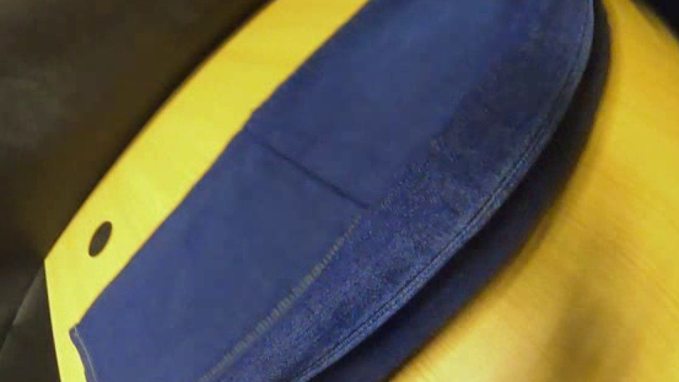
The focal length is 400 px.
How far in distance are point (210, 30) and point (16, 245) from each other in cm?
49.9

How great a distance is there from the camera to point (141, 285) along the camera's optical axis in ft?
1.03

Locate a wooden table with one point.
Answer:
[569,377]

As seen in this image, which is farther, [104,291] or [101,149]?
[101,149]

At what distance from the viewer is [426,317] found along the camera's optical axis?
7.36 inches

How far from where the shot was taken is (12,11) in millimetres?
319

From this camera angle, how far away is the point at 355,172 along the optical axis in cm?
27.8

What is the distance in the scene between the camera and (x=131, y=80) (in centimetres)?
50.1

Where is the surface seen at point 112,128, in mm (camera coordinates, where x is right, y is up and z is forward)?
(-321, 122, 511)

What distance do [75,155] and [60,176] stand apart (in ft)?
0.14

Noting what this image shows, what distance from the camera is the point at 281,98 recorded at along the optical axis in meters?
0.38

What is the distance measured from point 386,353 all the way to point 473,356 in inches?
1.88

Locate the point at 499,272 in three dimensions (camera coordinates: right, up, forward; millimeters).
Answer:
(90, -41, 200)

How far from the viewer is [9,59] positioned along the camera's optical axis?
1.126 ft

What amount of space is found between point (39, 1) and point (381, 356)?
1.794 ft

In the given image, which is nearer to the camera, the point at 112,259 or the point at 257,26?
the point at 112,259

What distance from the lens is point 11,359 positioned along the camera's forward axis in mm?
441

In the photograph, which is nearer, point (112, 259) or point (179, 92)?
point (112, 259)
